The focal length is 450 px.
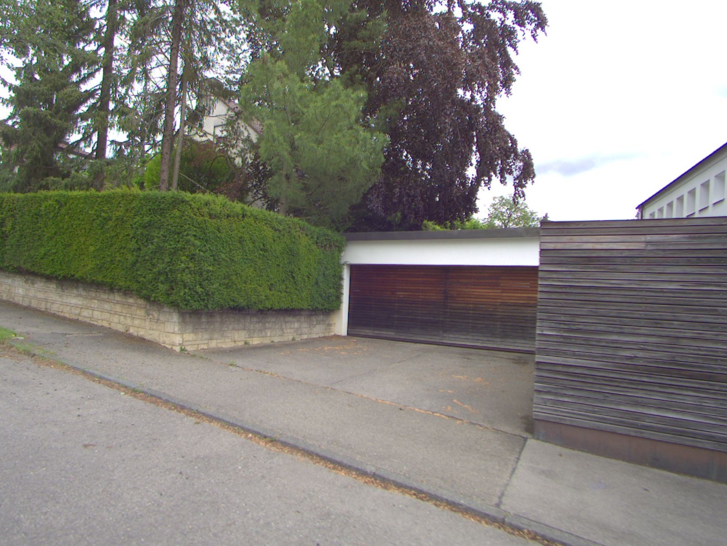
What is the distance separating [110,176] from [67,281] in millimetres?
3367

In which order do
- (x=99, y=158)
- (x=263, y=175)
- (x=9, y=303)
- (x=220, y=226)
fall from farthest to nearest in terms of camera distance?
(x=263, y=175) → (x=99, y=158) → (x=9, y=303) → (x=220, y=226)

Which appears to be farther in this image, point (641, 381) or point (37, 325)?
point (37, 325)

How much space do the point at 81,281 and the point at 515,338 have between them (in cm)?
930

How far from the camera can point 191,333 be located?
7620 millimetres

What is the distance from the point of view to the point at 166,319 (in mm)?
7512

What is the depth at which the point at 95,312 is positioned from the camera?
8.49 m

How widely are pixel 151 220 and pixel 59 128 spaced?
6.45 metres

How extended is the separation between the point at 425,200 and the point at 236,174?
6456mm

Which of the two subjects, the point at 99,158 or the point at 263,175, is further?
the point at 263,175

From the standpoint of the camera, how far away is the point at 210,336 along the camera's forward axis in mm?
7987

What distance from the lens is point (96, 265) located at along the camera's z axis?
8.00m

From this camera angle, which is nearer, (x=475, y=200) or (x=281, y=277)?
(x=281, y=277)

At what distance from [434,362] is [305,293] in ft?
10.7

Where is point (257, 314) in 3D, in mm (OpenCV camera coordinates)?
(-2222, 831, 9235)

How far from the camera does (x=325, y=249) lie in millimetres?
11117

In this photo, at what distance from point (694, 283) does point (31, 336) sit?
8.71 m

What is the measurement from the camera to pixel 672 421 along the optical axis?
14.5 ft

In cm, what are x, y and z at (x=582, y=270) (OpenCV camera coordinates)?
(228, -3, 485)

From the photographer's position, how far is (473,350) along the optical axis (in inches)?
427

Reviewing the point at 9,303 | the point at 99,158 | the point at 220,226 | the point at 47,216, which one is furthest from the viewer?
the point at 99,158

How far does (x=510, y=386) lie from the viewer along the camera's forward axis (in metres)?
7.03

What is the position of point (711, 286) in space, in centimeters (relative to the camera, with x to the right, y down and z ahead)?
(322, 13, 436)
